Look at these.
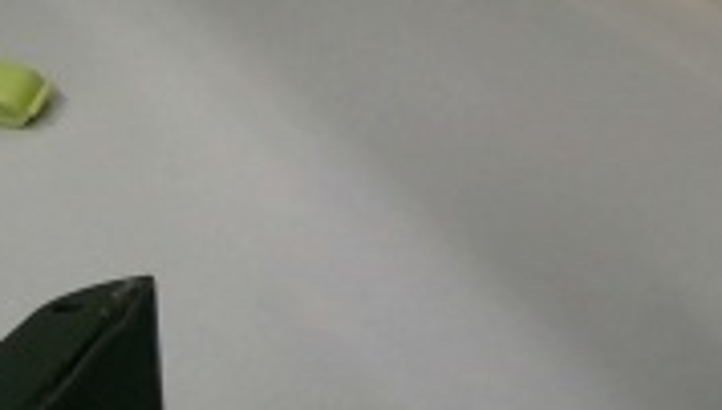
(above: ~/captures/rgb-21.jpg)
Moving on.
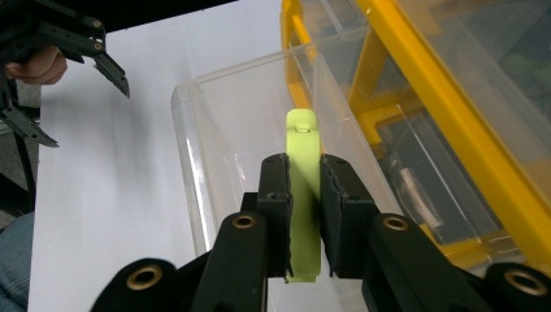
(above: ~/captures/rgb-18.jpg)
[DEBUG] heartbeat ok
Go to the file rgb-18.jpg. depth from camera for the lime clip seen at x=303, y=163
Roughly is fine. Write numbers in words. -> Ninety-four millimetres.
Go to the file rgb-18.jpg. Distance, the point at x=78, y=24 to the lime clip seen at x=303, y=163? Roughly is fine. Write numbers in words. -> Two hundred seventy-five millimetres.
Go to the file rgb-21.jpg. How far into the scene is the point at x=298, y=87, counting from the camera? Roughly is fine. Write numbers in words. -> Two hundred thirty-two millimetres.
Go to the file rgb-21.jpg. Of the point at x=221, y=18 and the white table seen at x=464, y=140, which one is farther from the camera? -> The point at x=221, y=18.
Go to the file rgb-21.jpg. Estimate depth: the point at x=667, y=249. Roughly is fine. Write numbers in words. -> One hundred eighty-six millimetres.
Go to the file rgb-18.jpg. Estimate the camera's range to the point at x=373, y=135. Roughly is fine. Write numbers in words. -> Two hundred twelve millimetres.
